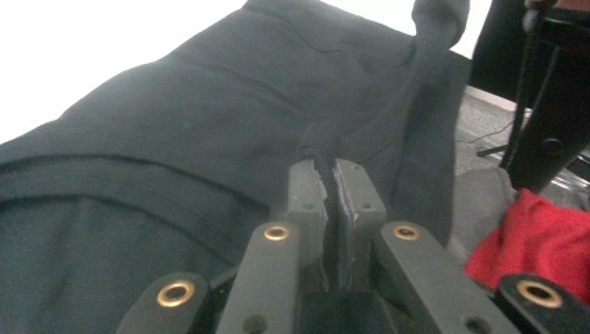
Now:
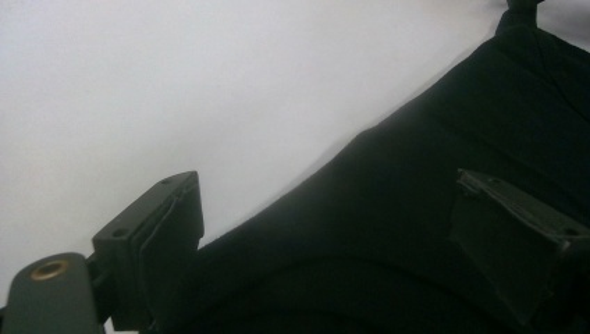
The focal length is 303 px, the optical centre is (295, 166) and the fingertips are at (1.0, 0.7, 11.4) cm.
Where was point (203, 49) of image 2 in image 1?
out of view
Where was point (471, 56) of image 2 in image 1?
[225, 17]
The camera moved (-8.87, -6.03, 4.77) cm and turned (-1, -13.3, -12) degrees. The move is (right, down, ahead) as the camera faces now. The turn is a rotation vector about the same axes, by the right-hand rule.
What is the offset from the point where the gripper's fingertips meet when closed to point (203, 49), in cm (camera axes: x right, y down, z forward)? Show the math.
Same point in image 1: out of view, so can't triangulate
Depth ≈ 21.5 cm
Right of the camera = (x − centre x) × depth ÷ focal length = (203 − 295) × 21.5 ÷ 303 = -6.5 cm
Down from the camera = (y − centre y) × depth ÷ focal length = (49 − 166) × 21.5 ÷ 303 = -8.3 cm
From the fingertips = (right, down, depth) − fingertips = (-6.5, -8.3, 21.5) − (1.0, 0.7, 11.4) = (-7.5, -9.0, 10.1) cm
If I closed now, would that point be between the fingertips? no
